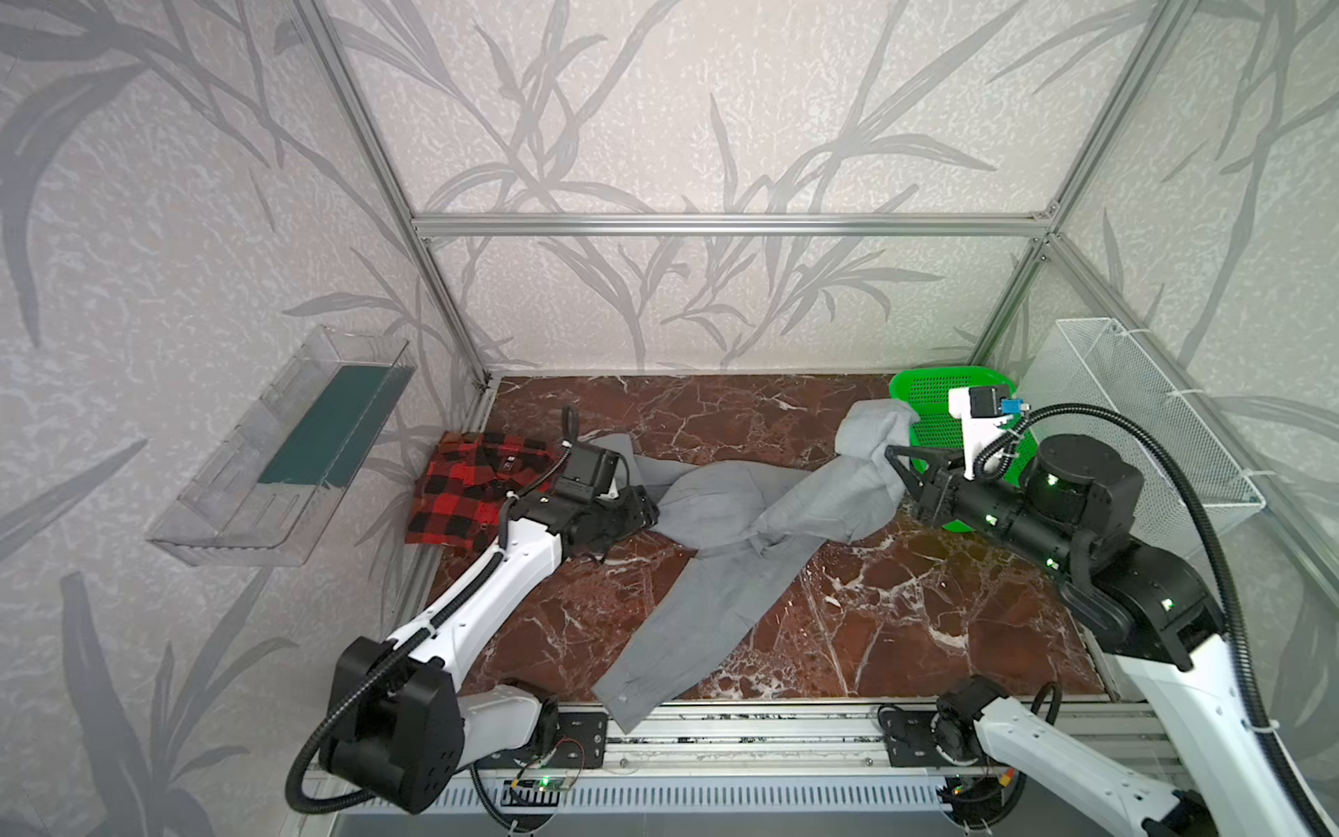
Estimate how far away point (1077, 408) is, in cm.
48.0
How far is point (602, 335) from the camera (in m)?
1.207
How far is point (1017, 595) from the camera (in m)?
0.902
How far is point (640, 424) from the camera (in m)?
1.155
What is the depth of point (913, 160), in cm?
90.9
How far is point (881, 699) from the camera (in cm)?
79.8
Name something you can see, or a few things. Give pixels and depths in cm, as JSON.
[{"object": "aluminium frame horizontal bar", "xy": [421, 222], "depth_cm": 96.4}]
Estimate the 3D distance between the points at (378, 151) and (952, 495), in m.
1.004
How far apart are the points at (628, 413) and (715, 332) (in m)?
0.278
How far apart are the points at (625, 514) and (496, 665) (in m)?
0.344
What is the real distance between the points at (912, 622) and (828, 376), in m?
0.596
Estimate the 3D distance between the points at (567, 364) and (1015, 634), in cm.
108.0
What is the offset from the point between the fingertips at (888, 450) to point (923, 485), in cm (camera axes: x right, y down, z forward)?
2.2, 3.4, -4.4
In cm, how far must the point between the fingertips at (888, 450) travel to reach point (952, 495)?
10.2
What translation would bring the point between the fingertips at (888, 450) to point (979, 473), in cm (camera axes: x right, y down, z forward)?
4.9, 1.6, -10.8
